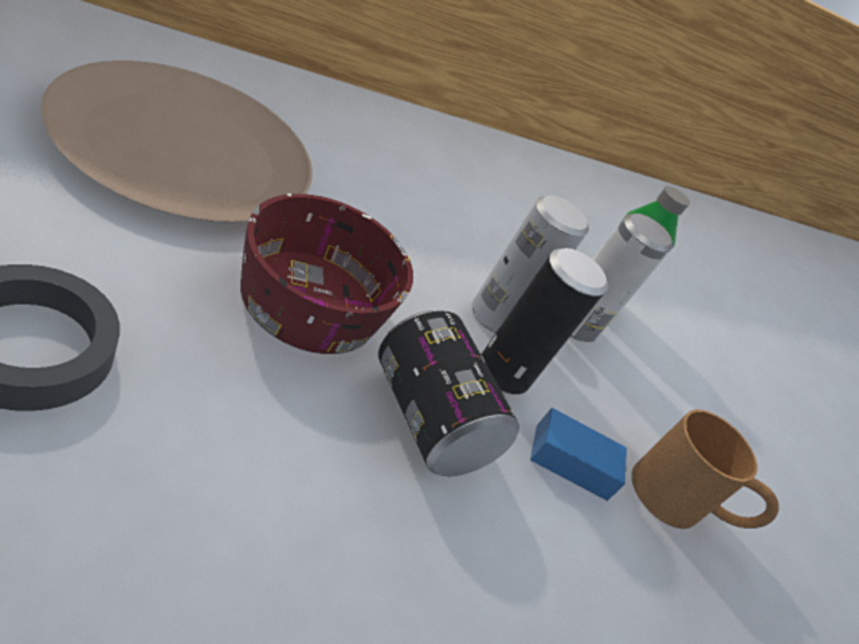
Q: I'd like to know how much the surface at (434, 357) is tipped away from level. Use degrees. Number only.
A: 36
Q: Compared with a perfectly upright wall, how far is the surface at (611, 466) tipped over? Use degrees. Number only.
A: 89
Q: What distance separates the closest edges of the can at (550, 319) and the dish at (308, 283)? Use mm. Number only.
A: 87
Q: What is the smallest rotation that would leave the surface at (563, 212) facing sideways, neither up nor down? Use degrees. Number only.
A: 90
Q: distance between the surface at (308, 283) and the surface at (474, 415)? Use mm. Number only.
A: 209
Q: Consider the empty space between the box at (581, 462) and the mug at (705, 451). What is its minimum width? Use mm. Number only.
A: 22
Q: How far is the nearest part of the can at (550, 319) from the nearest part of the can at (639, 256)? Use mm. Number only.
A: 92
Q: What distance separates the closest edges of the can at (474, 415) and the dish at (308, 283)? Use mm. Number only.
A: 12
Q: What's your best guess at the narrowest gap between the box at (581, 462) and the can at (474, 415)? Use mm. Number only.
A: 43
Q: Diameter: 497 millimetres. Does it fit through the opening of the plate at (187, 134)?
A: no
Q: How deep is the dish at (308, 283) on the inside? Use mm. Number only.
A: 55
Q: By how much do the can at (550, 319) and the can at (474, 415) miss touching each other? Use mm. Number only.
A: 38
